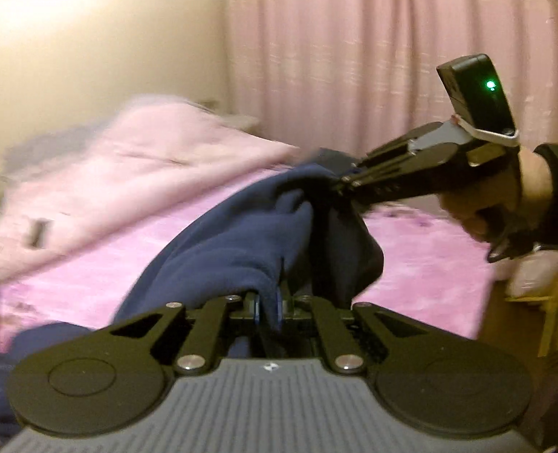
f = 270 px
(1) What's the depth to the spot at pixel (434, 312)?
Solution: 580 mm.
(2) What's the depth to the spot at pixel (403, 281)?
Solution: 686 mm.
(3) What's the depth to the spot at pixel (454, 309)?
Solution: 573 mm.
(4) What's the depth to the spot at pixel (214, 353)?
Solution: 66 mm.
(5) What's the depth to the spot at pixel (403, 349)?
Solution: 63 mm.
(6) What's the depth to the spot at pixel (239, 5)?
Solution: 1484 mm.
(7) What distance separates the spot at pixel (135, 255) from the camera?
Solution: I'd estimate 808 mm.
